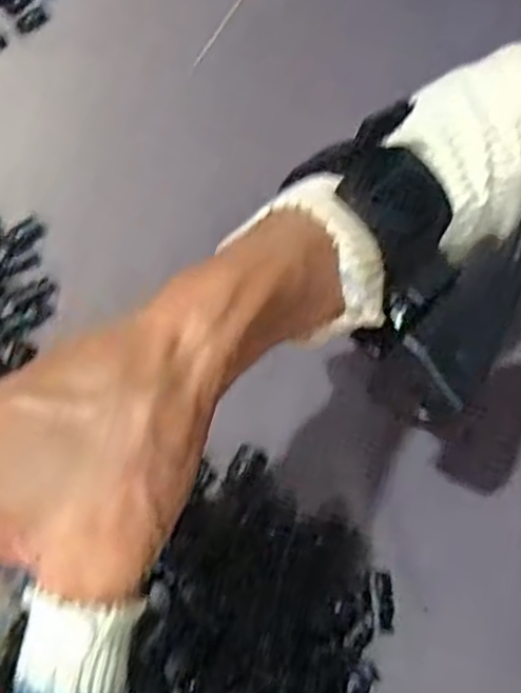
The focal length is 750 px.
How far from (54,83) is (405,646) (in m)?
0.414

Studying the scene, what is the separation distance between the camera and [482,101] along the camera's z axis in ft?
0.926

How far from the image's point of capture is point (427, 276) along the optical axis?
265 mm

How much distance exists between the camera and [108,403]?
0.181m

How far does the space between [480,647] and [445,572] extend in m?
0.034

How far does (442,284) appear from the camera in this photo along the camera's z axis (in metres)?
0.267

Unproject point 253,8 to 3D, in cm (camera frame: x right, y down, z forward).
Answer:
(-0.6, -27.4, 57.6)

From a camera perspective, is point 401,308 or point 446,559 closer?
point 401,308

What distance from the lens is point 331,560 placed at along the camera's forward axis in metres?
0.387

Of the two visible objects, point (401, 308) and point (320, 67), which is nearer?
point (401, 308)

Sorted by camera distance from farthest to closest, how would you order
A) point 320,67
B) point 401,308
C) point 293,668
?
1. point 320,67
2. point 293,668
3. point 401,308

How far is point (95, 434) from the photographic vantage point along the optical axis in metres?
0.178

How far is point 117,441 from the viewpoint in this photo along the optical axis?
179mm

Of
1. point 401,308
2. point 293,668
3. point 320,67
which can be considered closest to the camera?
point 401,308

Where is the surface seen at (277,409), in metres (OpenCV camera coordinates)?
(0.008, 0.032, 0.418)

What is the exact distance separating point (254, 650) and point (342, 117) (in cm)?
42.5

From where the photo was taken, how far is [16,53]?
50.4cm

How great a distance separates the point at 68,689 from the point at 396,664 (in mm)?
243

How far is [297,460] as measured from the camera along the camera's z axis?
0.409 meters

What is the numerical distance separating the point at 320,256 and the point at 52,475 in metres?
0.105

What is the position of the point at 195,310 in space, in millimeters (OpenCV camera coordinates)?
(-18, -11, 204)

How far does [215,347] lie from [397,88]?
0.504 m
